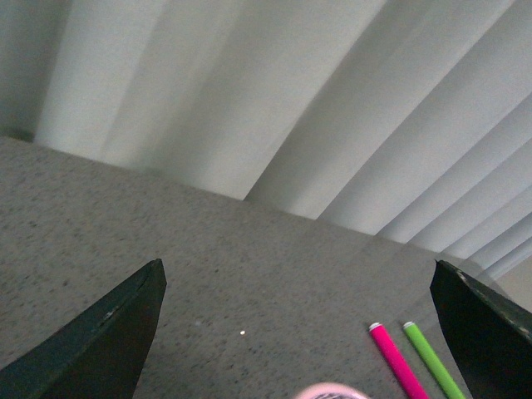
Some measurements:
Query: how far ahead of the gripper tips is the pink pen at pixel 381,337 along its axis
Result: 17.1 cm
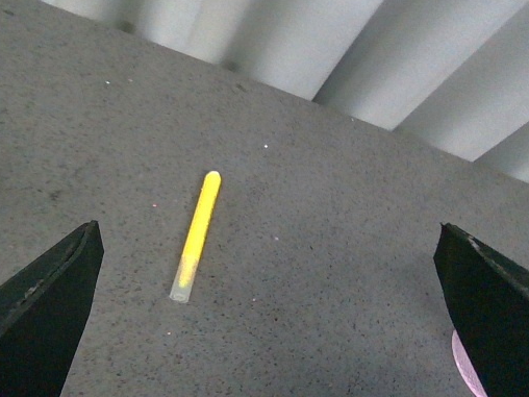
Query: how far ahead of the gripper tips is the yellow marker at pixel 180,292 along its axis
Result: 15.4 cm
